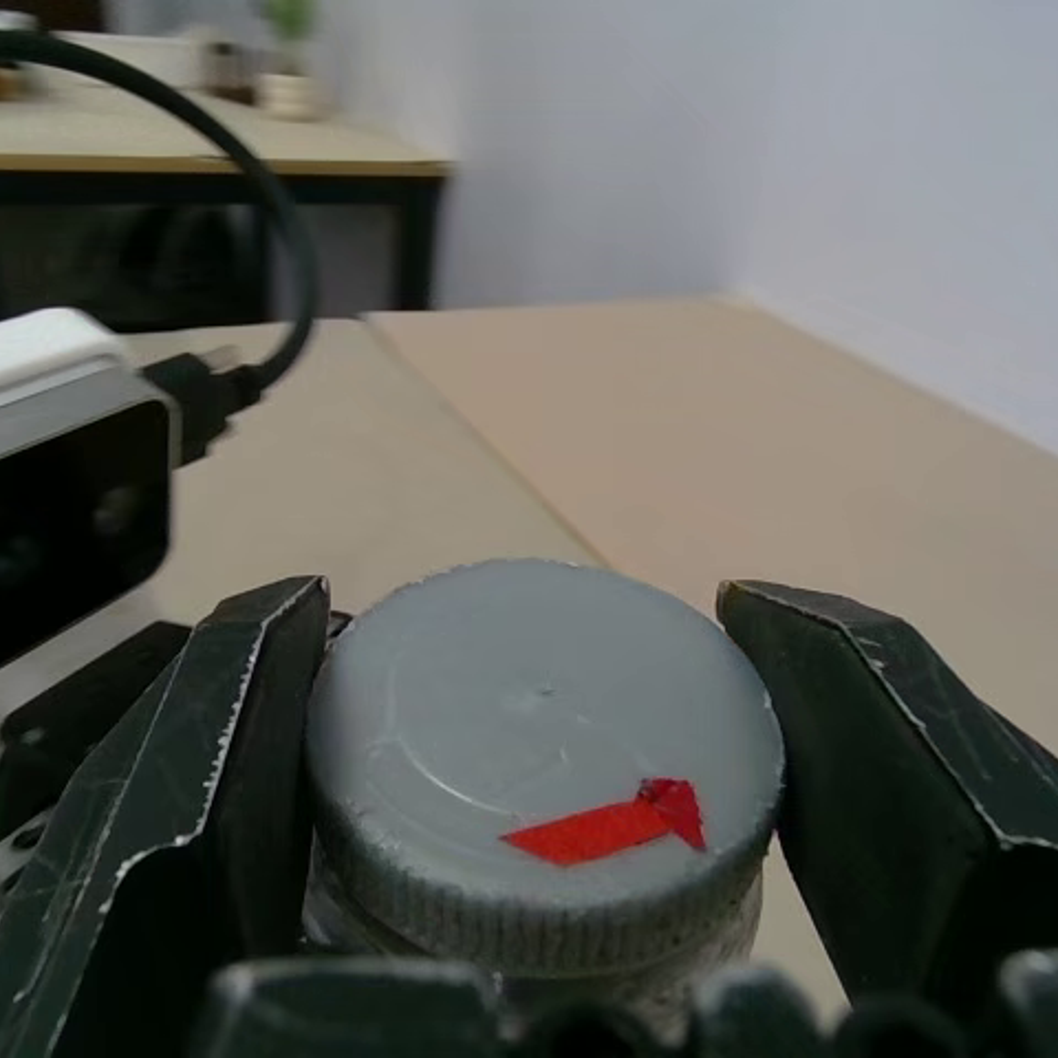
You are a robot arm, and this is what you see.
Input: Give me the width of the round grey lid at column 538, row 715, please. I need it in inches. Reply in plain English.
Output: A grasp on the round grey lid at column 538, row 715 requires a jaw opening of about 1.6 inches.
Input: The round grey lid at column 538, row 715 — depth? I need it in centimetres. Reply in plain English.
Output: From the viewpoint of this photo, the round grey lid at column 538, row 715 is 7.8 centimetres away.
